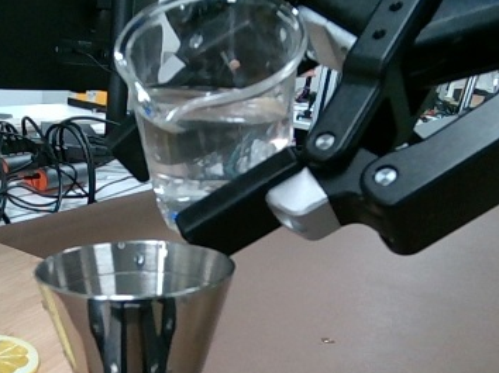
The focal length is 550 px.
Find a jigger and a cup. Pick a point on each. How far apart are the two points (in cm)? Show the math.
Jigger: pixel (136, 304), depth ≈ 10.6 cm
Cup: pixel (207, 61), depth ≈ 15.4 cm
Gap across the image ≈ 6.7 cm
Depth gap = 15.4 - 10.6 = 4.8 cm
Distance = √(gap across the image² + depth gap²) = √(6.7² + 4.8²) = 8.2 cm
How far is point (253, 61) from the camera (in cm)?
15.3
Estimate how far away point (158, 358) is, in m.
0.112
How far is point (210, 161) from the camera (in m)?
0.164
